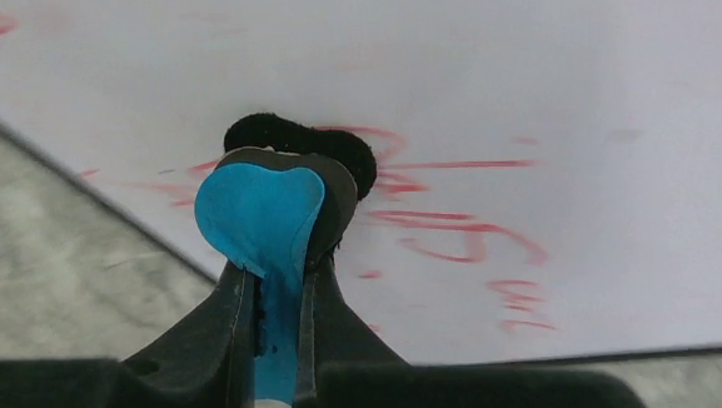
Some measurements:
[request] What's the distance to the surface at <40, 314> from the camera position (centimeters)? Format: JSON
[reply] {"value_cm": 20.3}
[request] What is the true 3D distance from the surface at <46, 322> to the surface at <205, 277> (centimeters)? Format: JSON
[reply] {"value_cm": 6.5}
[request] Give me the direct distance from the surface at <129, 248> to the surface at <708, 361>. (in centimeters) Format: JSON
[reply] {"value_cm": 33.3}
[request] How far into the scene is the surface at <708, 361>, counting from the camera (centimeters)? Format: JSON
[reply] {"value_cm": 34.1}
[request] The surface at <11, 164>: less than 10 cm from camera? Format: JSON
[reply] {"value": false}
